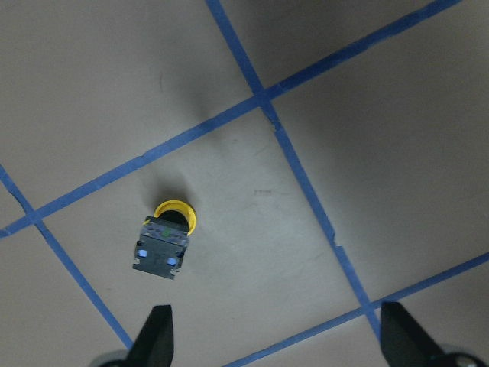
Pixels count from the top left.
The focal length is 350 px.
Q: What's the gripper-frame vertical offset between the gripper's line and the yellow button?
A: up: 0.4 centimeters
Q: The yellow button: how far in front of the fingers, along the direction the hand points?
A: about 10.4 centimeters
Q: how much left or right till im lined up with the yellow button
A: left: 7.4 centimeters
